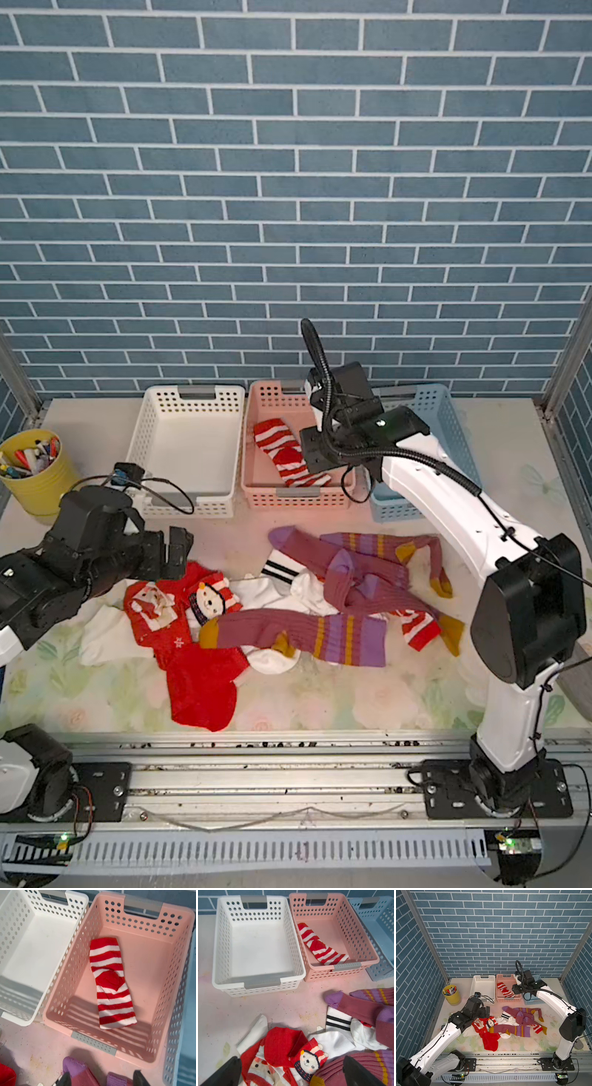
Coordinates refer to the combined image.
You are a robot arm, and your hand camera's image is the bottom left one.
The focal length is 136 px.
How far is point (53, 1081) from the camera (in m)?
0.300
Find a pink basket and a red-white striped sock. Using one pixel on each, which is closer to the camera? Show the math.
Pink basket: pixel (173, 990), depth: about 24.5 cm
Red-white striped sock: pixel (112, 986), depth: about 31.5 cm
Compare the depths: 24.5 < 31.5
Closer: pink basket
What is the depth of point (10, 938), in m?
0.366
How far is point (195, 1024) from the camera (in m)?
0.294
